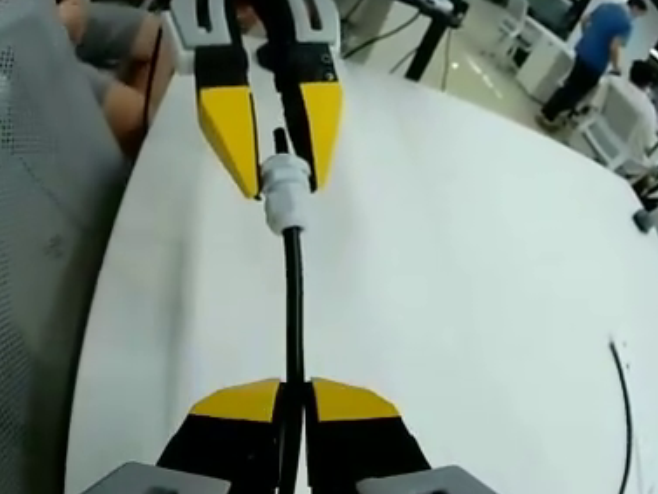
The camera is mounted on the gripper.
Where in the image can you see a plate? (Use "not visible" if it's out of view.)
not visible
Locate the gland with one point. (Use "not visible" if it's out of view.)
column 283, row 185
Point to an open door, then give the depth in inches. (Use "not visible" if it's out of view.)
not visible
